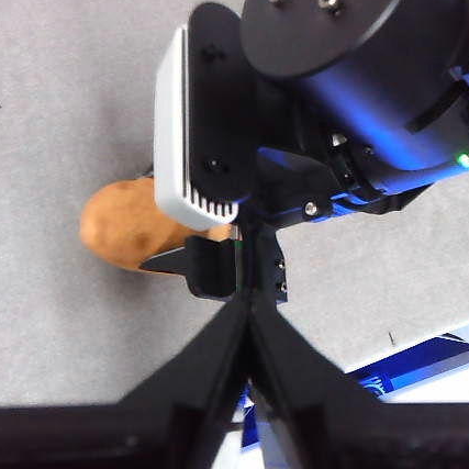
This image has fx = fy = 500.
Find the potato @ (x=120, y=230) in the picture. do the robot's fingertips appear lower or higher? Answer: Lower.
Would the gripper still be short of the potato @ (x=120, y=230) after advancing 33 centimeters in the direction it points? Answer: No.
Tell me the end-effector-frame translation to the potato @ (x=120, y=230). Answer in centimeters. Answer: 7.7 to the left, 4.7 down and 16.8 forward
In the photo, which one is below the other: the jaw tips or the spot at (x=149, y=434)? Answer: The spot at (x=149, y=434).
